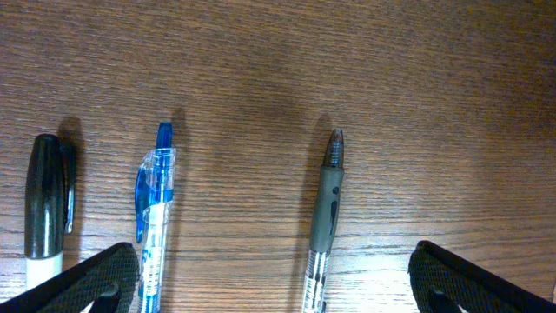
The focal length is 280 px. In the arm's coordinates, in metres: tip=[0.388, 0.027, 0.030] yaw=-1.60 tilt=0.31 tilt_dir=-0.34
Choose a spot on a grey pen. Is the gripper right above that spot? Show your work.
Grey pen: pixel (327, 203)
Where the gripper would land: (268, 214)
Error right in the image ~ 0.025 m
Error up in the image ~ 0.008 m
Image right, in the arm's axes = (cos(yaw), sin(yaw)) = (cos(-1.60), sin(-1.60)) = (-0.029, -1.000)
Image up, in the arm's axes = (-sin(yaw), cos(yaw)) = (1.000, -0.029)
Move = error right * image right + error up * image up = 0.025 * (-0.029, -1.000) + 0.008 * (1.000, -0.029) = (0.007, -0.025) m
Target = tip + move = (0.388, 0.027) + (0.007, -0.025) = (0.395, 0.002) m
Distance to move = sqrt(0.007**2 + (-0.025)**2) = 0.026 m
Lined up (within 0.02 m)? 0.026 >= 0.02, so no
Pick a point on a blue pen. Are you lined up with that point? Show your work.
Blue pen: pixel (155, 175)
Where the gripper would land: (268, 214)
Error right in the image ~ -0.048 m
Error up in the image ~ 0.022 m
Image right, in the arm's axes = (cos(yaw), sin(yaw)) = (cos(-1.60), sin(-1.60)) = (-0.029, -1.000)
Image up, in the arm's axes = (-sin(yaw), cos(yaw)) = (1.000, -0.029)
Move = error right * image right + error up * image up = -0.048 * (-0.029, -1.000) + 0.022 * (1.000, -0.029) = (0.023, 0.047) m
Target = tip + move = (0.388, 0.027) + (0.023, 0.047) = (0.411, 0.074) m
Distance to move = sqrt(0.023**2 + 0.047**2) = 0.052 m
Lined up (within 0.02 m)? 0.052 >= 0.02, so no
